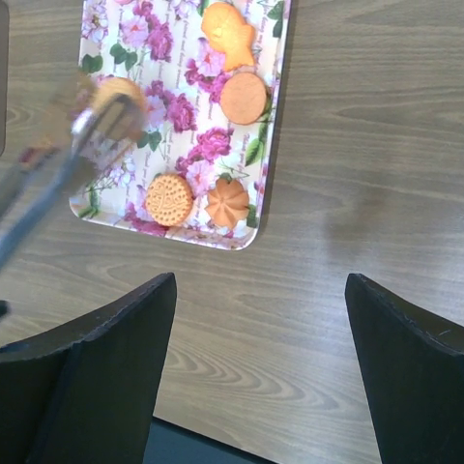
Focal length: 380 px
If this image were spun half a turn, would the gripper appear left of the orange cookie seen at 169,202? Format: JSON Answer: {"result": "yes"}
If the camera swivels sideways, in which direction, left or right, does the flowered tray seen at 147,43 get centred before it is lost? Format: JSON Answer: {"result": "left"}
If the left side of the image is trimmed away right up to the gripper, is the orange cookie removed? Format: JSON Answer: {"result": "yes"}
